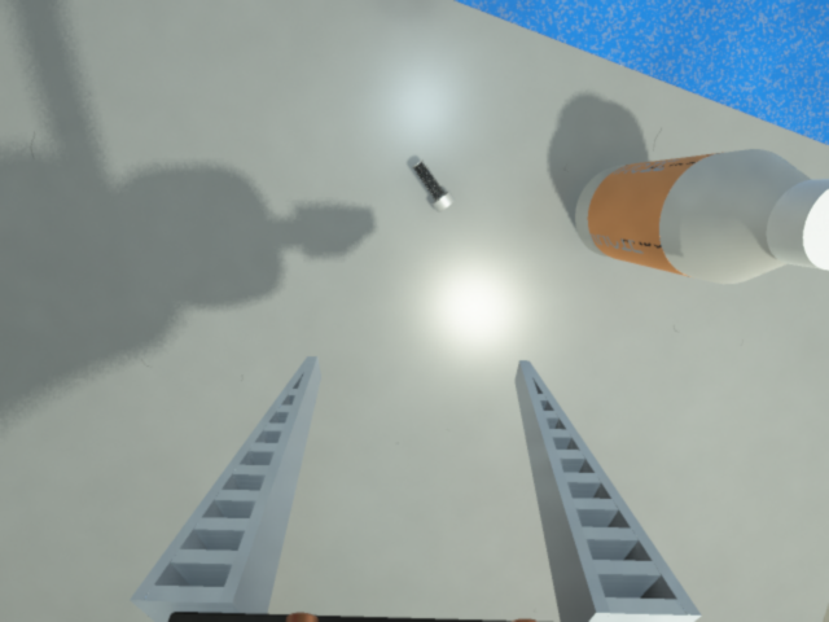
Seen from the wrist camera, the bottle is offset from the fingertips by 4.5 inches to the right.
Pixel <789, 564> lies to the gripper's right.
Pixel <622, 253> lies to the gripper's right.
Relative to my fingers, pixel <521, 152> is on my right.
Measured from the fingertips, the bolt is 5.2 inches away.
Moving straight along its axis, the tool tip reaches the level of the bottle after 2.3 inches.
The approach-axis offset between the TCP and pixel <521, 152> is 6.1 inches.
